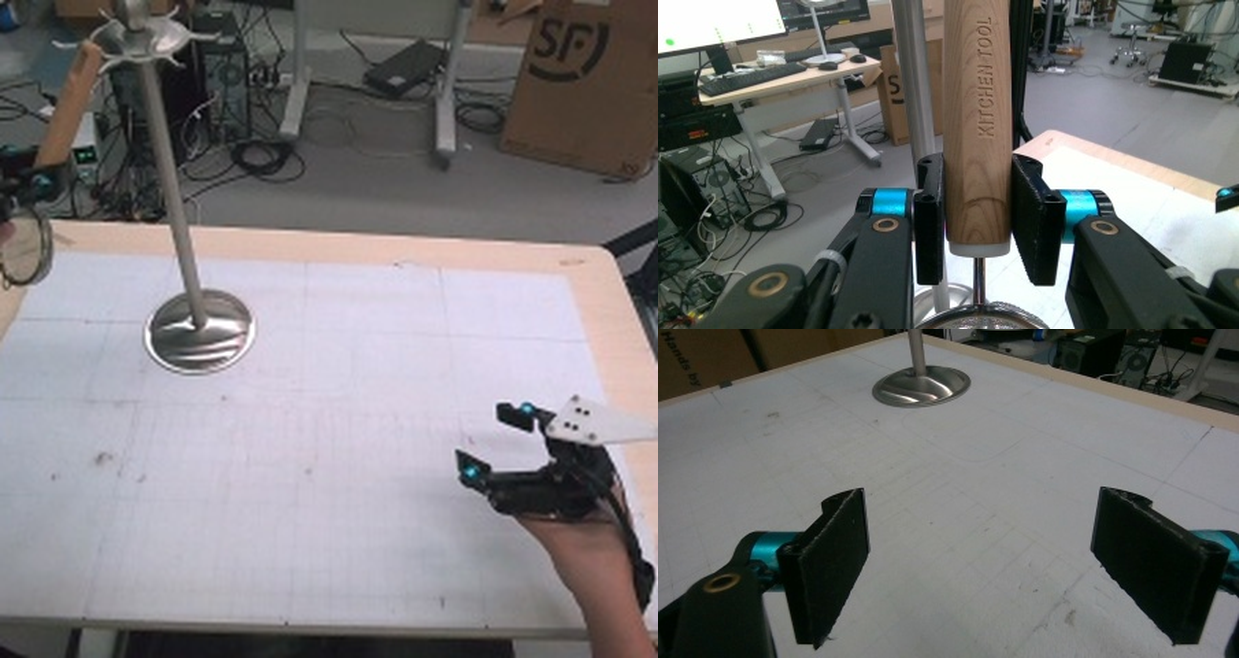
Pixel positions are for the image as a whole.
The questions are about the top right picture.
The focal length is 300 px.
Between the monitor at column 720, row 24 and the spot at pixel column 1198, row 187, the one lying at greater depth is the monitor at column 720, row 24.
The 3D distance between the spot at pixel column 825, row 188 and the keyboard at column 750, row 74 comes to 0.68 m.
The depth of the spot at pixel column 897, row 148 is 2.05 m.
Between the keyboard at column 750, row 74 and the spot at pixel column 764, row 117, the nearer to the camera turns out to be the keyboard at column 750, row 74.
The distance separating the desk at column 788, row 80 and the monitor at column 720, row 24 is roughly 0.34 m.
